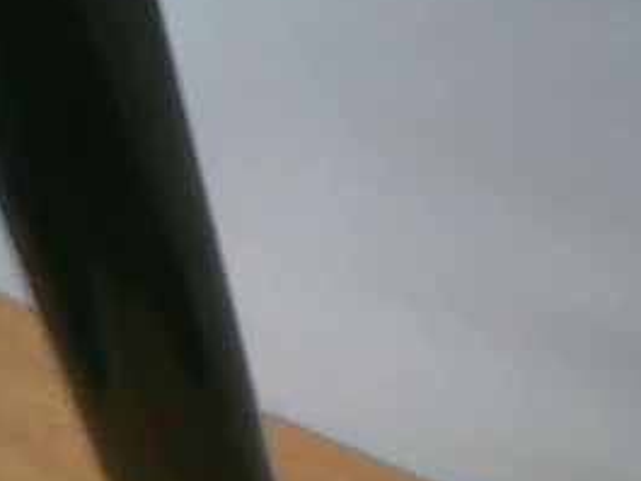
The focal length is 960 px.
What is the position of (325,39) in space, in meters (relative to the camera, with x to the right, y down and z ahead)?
(0.002, -0.081, 0.384)

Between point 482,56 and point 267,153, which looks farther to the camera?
point 267,153

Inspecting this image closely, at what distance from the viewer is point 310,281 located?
18.76 inches

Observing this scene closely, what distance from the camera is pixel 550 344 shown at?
40.2 centimetres

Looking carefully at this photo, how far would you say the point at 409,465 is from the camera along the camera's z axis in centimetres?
51.0

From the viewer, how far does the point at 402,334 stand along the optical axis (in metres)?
0.455

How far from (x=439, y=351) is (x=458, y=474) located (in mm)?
81

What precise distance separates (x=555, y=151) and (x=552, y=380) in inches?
4.43

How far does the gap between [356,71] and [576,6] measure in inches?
3.86

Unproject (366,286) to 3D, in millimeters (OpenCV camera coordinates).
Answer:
(21, 22, 452)

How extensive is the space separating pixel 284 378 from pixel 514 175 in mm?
221

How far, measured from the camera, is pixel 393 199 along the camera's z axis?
410 millimetres

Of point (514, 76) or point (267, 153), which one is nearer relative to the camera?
point (514, 76)

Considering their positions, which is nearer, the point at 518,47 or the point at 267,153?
the point at 518,47

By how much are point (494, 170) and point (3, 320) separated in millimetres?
437

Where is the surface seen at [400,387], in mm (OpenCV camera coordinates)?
(39, 73, 479)

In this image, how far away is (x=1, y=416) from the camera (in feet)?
1.948

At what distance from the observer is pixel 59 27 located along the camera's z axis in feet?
0.210

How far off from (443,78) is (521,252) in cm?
7.7

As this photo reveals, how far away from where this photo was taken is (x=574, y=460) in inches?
17.03

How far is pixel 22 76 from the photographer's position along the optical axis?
0.066 m
